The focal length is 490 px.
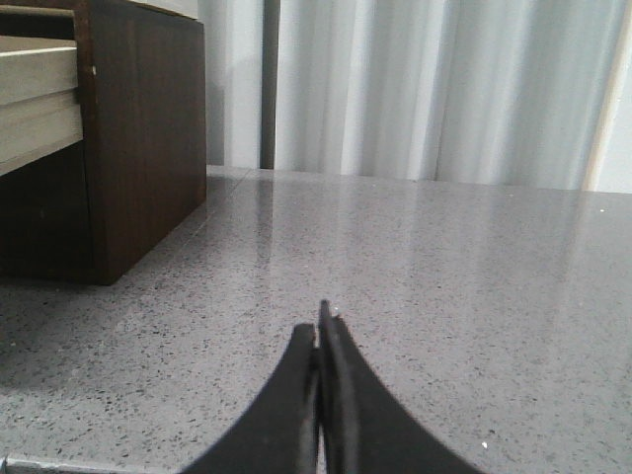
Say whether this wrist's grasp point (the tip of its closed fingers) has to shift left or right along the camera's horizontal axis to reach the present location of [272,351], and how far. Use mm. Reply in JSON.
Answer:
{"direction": "left", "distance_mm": 29}

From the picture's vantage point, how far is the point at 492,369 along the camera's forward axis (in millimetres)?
308

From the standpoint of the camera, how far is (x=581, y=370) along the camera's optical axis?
0.313 meters

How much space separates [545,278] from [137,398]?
1.187 feet

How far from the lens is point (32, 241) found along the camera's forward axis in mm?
373

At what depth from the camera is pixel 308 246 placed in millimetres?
488

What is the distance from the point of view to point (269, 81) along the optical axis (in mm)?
764

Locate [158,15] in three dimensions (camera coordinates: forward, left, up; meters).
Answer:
(0.425, 0.134, 0.182)

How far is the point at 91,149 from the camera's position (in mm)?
345

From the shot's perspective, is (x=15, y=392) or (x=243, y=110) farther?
(x=243, y=110)

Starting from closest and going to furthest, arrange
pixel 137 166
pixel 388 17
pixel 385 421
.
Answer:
pixel 385 421 → pixel 137 166 → pixel 388 17

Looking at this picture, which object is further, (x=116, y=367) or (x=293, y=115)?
(x=293, y=115)

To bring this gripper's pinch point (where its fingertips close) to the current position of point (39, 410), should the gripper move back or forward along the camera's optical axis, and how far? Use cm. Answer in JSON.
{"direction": "forward", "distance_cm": 13.4}

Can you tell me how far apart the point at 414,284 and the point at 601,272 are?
0.653ft

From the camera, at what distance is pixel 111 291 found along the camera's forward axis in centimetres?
37.3

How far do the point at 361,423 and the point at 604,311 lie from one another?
0.394m

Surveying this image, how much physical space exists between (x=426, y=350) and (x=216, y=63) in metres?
0.586

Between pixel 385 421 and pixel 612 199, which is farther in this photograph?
pixel 612 199

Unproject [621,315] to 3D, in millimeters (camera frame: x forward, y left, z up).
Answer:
(389, -245, -71)

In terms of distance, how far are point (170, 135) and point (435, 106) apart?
44.2 cm

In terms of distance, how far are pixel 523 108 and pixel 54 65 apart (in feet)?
2.184

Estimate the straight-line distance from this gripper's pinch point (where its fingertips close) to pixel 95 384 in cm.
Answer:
20.7

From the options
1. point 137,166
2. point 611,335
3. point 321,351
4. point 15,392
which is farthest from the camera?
point 137,166

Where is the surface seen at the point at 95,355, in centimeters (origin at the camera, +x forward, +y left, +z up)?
(29.7, 13.2, -7.9)

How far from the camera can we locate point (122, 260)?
0.396 meters

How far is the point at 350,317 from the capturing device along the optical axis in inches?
14.11

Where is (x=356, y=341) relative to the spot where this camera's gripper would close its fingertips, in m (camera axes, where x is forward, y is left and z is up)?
(0.212, -0.027, -0.046)
